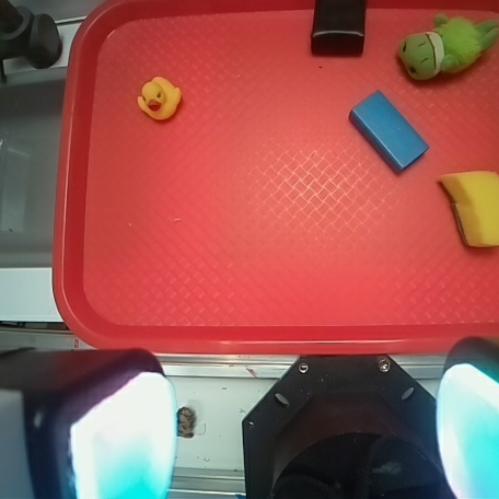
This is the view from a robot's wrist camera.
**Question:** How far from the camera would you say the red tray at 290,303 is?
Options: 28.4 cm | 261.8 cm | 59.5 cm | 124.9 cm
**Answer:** 28.4 cm

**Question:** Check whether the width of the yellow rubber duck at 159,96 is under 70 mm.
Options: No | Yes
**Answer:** Yes

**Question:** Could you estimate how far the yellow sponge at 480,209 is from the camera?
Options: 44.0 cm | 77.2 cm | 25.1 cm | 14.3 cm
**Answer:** 25.1 cm

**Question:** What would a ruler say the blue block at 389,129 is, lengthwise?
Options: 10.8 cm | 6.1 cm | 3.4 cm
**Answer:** 6.1 cm

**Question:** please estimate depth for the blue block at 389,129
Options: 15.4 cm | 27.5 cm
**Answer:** 27.5 cm

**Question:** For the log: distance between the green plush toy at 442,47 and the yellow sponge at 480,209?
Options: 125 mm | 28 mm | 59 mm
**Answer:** 125 mm

